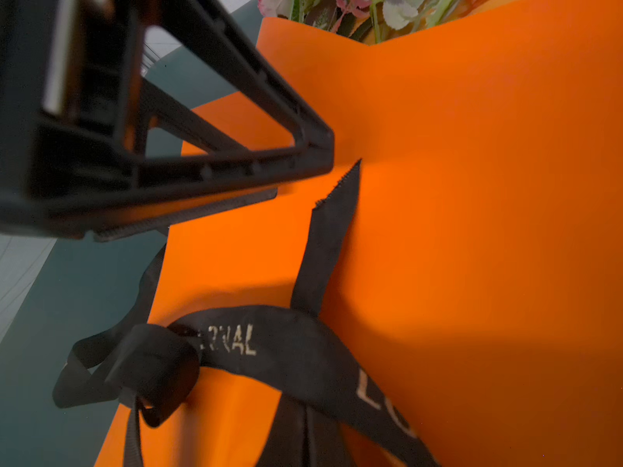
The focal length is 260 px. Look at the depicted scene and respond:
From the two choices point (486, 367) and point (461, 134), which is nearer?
point (486, 367)

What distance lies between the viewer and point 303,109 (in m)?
0.092

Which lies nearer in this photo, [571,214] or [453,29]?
[571,214]

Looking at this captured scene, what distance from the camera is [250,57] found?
0.255 feet

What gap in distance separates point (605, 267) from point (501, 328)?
3.4cm

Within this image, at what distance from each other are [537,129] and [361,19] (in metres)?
0.178

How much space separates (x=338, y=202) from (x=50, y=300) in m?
0.462

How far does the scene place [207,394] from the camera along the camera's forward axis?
0.115m

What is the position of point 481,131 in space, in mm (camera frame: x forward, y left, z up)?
(111, -70, 40)

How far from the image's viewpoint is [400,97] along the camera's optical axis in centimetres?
13.0

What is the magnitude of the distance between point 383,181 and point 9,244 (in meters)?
0.616

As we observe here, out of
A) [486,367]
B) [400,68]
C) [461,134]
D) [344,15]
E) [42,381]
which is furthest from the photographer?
[42,381]

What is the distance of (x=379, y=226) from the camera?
11.2cm

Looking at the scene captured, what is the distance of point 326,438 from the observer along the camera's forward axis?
0.209ft

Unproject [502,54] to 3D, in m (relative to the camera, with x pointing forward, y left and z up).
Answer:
(0.119, -0.085, 0.075)

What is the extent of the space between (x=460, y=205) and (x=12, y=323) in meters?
0.635

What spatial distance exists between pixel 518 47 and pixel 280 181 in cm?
12.1

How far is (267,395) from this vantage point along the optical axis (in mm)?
106

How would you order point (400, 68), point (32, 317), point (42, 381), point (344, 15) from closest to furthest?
point (400, 68), point (344, 15), point (42, 381), point (32, 317)

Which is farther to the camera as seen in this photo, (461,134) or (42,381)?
(42,381)

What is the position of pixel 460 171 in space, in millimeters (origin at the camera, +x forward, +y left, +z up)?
(108, -59, 23)

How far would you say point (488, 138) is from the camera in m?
0.109

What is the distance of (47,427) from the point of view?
238 millimetres
